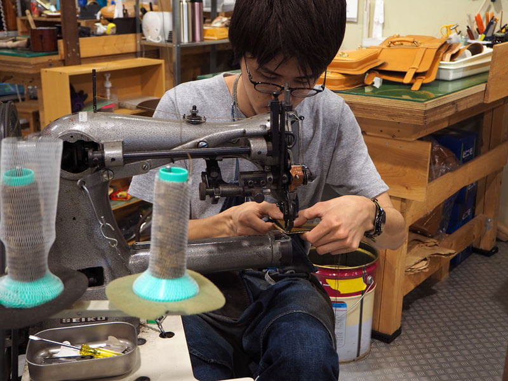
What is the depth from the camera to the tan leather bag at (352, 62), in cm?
215.6
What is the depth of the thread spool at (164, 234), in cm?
59.7
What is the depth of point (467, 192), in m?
2.895
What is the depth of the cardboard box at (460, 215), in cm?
286.5
